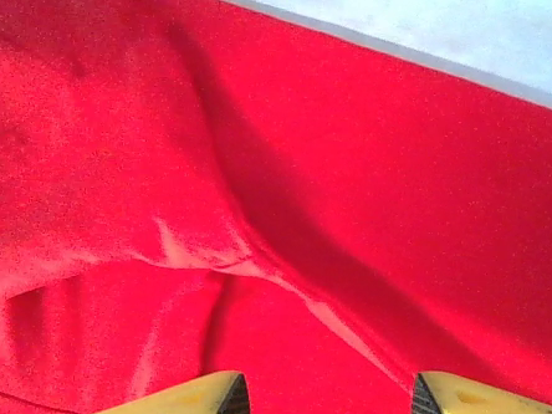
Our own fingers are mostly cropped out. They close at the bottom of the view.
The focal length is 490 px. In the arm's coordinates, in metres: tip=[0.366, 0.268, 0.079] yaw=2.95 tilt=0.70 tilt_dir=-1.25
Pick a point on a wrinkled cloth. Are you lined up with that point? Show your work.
Wrinkled cloth: at (453, 194)
Where the gripper would land, going straight down: (405, 354)
Gap right in the image ≈ 0.016 m
Gap up in the image ≈ 0.049 m
Image right, in the arm's axes = (cos(yaw), sin(yaw)) = (cos(2.95), sin(2.95)) = (-0.982, 0.190)
Image up, in the arm's axes = (-sin(yaw), cos(yaw)) = (-0.190, -0.982)
Move = gap right * image right + gap up * image up = 0.016 * (-0.982, 0.190) + 0.049 * (-0.190, -0.982) = (-0.025, -0.045) m
Target = tip + move = (0.366, 0.268) + (-0.025, -0.045) = (0.341, 0.223) m
Length of the move = sqrt((-0.025)^2 + (-0.045)^2) = 0.051 m
Lined up (within 0.02 m)? 0.051 >= 0.02, so no
